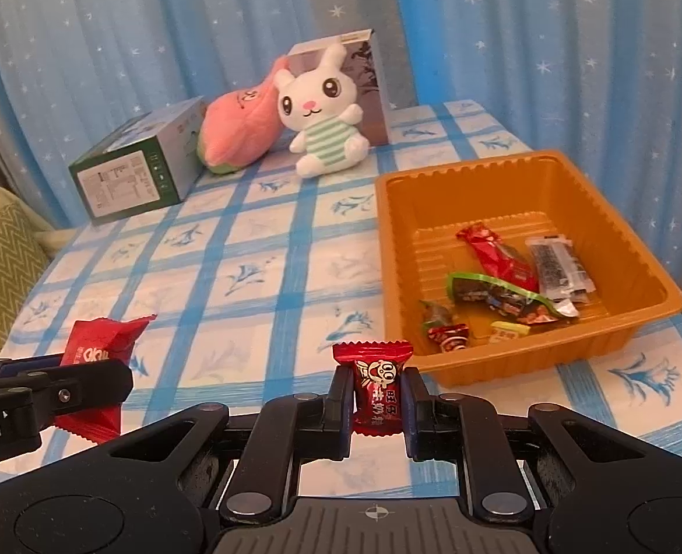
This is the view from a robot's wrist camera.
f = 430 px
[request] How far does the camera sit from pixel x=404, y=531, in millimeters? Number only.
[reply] 52
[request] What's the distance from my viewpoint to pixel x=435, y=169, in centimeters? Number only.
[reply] 46.5
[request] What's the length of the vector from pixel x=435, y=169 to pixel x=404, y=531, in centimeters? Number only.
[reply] 45.0
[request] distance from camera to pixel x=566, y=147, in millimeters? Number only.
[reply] 814
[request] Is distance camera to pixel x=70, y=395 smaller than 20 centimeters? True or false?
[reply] True.
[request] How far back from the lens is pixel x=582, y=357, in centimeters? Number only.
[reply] 29.7
